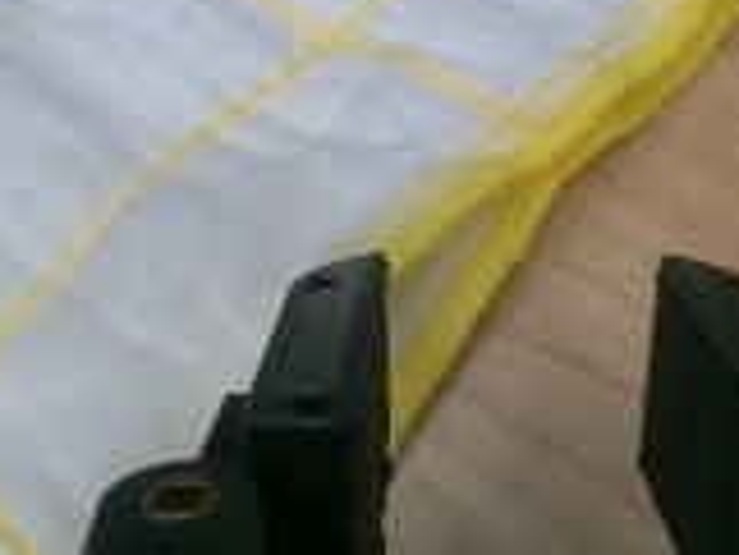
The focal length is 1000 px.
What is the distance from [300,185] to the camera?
0.146 meters

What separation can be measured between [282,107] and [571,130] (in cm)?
4.5

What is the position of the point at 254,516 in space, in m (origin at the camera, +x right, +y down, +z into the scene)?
(-0.008, 0.016, 0.068)

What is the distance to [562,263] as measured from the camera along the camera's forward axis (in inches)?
6.08

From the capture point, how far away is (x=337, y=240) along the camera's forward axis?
140 mm

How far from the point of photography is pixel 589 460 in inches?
5.38

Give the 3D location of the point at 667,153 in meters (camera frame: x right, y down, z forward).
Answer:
(0.051, -0.021, 0.167)

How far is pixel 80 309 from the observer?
13.6cm

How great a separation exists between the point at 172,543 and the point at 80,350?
73 millimetres

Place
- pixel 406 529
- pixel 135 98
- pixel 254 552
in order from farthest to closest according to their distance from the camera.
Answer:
pixel 135 98 > pixel 406 529 > pixel 254 552

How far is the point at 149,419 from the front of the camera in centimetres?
12.8

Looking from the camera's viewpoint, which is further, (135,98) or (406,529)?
(135,98)

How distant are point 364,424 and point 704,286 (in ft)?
0.109

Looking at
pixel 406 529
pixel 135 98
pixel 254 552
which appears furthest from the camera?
pixel 135 98

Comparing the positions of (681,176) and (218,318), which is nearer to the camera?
(218,318)

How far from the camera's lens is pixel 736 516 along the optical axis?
0.249 ft

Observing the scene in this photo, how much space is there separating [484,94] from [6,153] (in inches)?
2.81

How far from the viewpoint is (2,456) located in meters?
0.127

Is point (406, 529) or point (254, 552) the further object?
point (406, 529)

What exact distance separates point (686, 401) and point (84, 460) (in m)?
0.076

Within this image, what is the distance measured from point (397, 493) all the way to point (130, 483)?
0.067 meters

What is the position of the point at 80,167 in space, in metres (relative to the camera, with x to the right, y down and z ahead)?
(-0.042, -0.016, 0.147)

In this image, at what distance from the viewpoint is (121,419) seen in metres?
0.128
